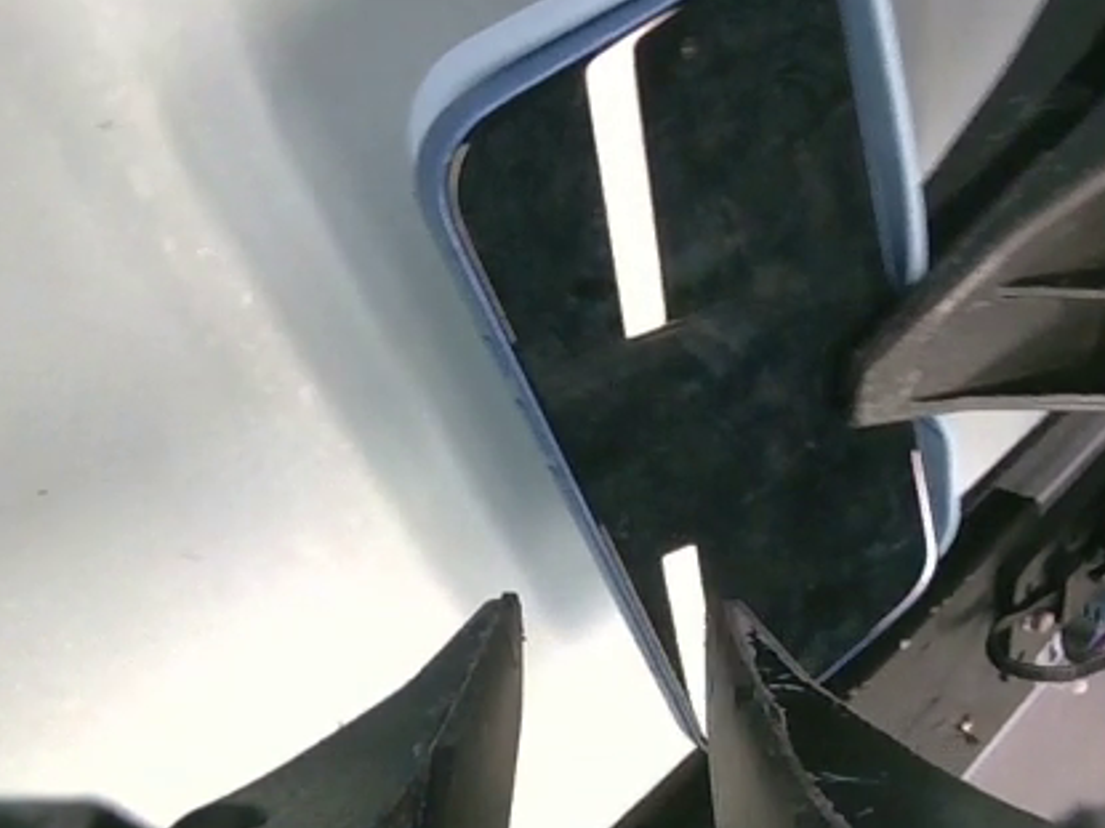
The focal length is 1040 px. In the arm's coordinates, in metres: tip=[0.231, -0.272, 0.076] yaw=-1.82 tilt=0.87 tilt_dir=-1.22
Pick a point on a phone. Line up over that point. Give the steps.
Phone: at (669, 169)
Where the gripper would land: (364, 491)
Offset right in the image ≈ 0.031 m
Offset up in the image ≈ 0.058 m
Image right, in the arm's axes = (cos(yaw), sin(yaw)) = (cos(-1.82), sin(-1.82)) = (-0.247, -0.969)
Image up, in the arm's axes = (-sin(yaw), cos(yaw)) = (0.969, -0.247)
Move = offset right × image right + offset up × image up = 0.031 × (-0.247, -0.969) + 0.058 × (0.969, -0.247) = (0.049, -0.044) m
Target = tip + move = (0.231, -0.272) + (0.049, -0.044) = (0.280, -0.316) m
Length of the move = √(0.049² + (-0.044)²) = 0.066 m
Lined up before moving (within 0.02 m)? 0.066 ≥ 0.02, so no
